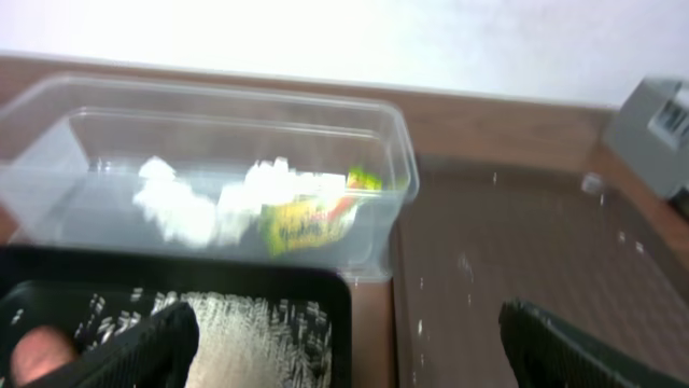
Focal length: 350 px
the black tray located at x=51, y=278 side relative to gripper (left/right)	left
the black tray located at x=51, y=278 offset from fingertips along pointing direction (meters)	0.142
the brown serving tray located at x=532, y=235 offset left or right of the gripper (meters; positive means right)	0.200
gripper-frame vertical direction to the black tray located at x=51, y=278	down
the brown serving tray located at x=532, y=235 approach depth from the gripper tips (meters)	0.247
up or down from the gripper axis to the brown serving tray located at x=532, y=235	down
